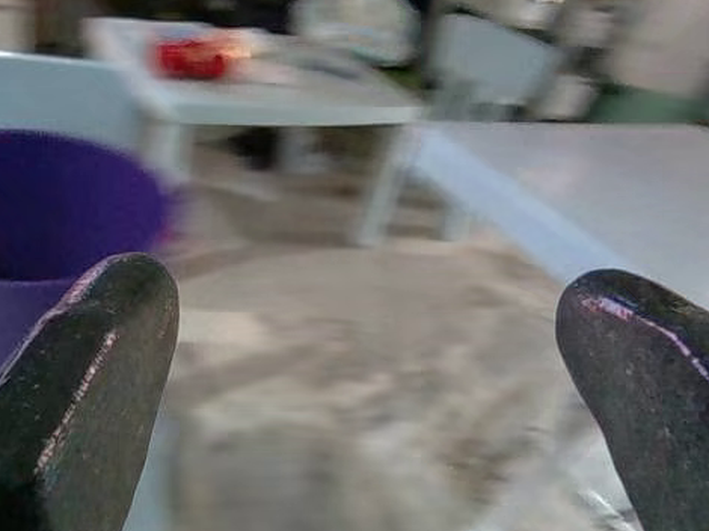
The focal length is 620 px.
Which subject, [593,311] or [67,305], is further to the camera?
[593,311]

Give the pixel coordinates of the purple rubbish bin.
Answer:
(15, 231)

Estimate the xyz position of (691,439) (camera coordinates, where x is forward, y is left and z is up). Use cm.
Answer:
(7.2, -3.8, -2.0)

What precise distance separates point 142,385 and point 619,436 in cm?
6.6

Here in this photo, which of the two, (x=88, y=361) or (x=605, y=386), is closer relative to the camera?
(x=88, y=361)

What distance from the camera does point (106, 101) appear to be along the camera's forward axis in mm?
831

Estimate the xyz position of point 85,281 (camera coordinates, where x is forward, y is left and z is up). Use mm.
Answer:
(87, 39, -2)

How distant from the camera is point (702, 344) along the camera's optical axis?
0.246 ft

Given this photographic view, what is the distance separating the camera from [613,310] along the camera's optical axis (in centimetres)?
9.1

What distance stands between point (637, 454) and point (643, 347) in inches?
0.56

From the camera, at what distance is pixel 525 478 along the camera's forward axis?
3.046ft

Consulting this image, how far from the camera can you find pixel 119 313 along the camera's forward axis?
7.5cm

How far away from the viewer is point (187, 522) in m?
0.947

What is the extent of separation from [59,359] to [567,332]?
78mm

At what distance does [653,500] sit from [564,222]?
444mm

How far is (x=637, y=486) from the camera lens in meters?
0.082

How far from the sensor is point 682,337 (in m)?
0.077

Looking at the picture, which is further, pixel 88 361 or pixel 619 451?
pixel 619 451
